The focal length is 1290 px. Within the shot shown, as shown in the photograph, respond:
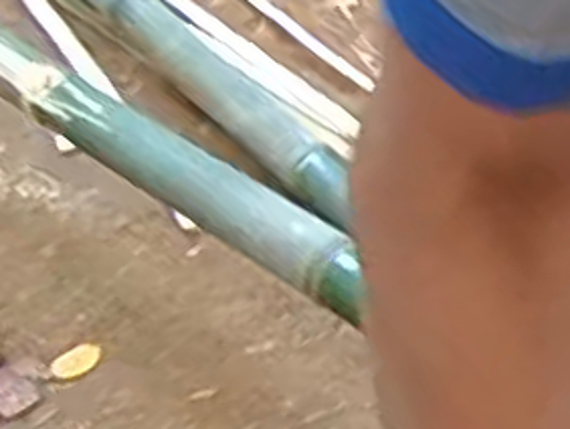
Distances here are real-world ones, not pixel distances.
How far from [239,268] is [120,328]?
15.3cm

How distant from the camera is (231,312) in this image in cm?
144.0

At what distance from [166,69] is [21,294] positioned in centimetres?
53.1

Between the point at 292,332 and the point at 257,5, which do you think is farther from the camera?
the point at 257,5

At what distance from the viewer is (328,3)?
206.1 cm

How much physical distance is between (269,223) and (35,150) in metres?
0.791

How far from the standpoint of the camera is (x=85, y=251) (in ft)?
5.211

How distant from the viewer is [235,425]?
1289 millimetres

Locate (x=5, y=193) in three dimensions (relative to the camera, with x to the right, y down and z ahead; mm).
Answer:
(-374, -28, 1748)

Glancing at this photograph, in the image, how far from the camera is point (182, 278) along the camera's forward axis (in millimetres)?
1511

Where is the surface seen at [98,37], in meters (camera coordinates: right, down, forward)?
(-0.273, -0.257, 1.929)

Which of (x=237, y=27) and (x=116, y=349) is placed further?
(x=237, y=27)

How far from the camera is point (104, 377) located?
137.3cm

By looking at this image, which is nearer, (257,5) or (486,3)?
(486,3)

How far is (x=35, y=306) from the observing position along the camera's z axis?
1506 mm

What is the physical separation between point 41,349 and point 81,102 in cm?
27.9

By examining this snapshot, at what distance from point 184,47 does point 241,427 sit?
0.810m

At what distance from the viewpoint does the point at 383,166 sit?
33.3 centimetres

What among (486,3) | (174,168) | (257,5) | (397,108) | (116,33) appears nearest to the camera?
(486,3)

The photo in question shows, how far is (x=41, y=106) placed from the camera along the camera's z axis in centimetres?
142.9

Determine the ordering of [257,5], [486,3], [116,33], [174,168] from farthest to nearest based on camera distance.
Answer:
[257,5], [116,33], [174,168], [486,3]

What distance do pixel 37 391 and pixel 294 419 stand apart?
28.4 centimetres

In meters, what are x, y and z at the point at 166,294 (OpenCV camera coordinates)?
(-0.136, 0.092, 1.491)
